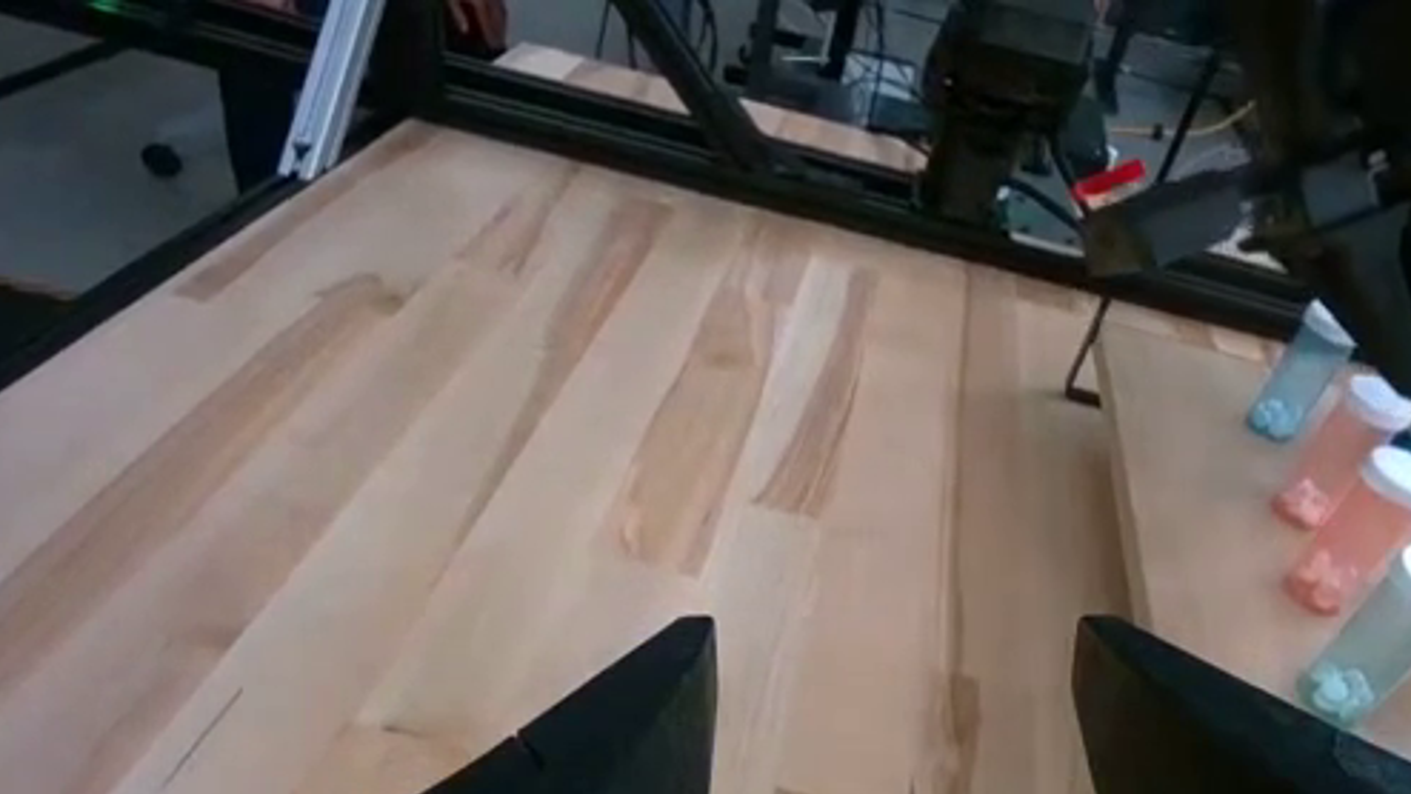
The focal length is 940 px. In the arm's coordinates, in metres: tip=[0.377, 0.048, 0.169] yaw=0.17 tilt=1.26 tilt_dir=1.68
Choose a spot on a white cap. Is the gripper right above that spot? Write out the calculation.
White cap: at (1403, 481)
Spot straight below the gripper: below the image
Offset right in the image ≈ 0.201 m
Offset up in the image ≈ 0.178 m
Image right, in the arm's axes = (cos(yaw), sin(yaw)) = (cos(0.17), sin(0.17)) = (0.986, 0.169)
Image up, in the arm's axes = (-sin(yaw), cos(yaw)) = (-0.169, 0.986)
Move = offset right × image right + offset up × image up = 0.201 × (0.986, 0.169) + 0.178 × (-0.169, 0.986) = (0.168, 0.209) m
Goal = tip + move = (0.377, 0.048) + (0.168, 0.209) = (0.545, 0.257) m
Length of the move = √(0.168² + 0.209²) = 0.268 m
Lined up (within 0.02 m)? 0.268 ≥ 0.02, so no
